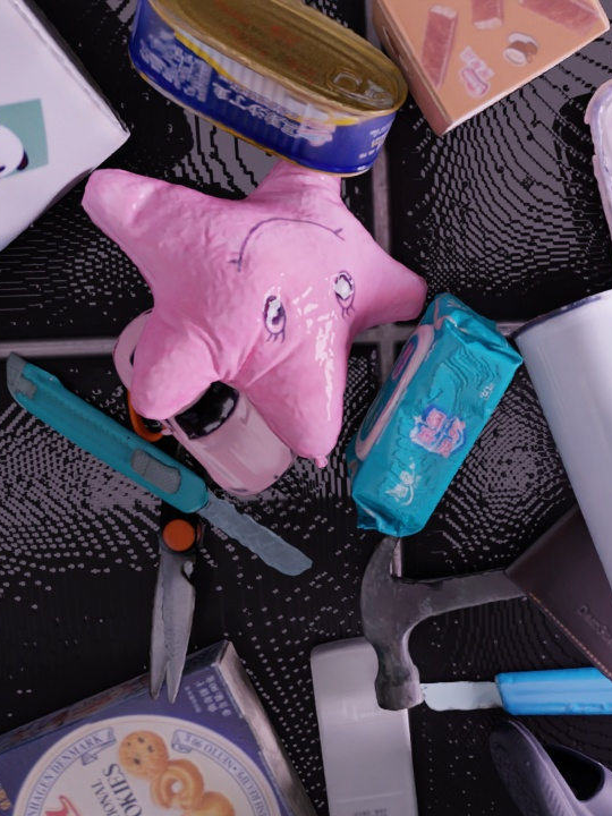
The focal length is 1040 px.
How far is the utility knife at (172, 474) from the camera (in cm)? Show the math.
Edges: (7, 372), (303, 572)
Physical size across the view: about 20.5 cm
Size in pixels = sqrt((303 - 7)^2 + (572 - 372)^2) = 357 px
Depth = focal length * physical size / size in pixels = 1040 * 20.5 / 357 = 59.7 cm
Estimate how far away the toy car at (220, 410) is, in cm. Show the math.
Edges: (121, 332), (274, 483)
Physical size across the view: about 12.0 cm
Size in pixels = sqrt((274 - 121)^2 + (483 - 332)^2) = 215 px
Depth = focal length * physical size / size in pixels = 1040 * 12.0 / 215 = 58.0 cm
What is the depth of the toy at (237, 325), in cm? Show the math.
Edges: (94, 173), (323, 465)
Physical size across the view: about 20.0 cm
Size in pixels = sqrt((323 - 94)^2 + (465 - 173)^2) = 371 px
Depth = focal length * physical size / size in pixels = 1040 * 20.0 / 371 = 56.1 cm
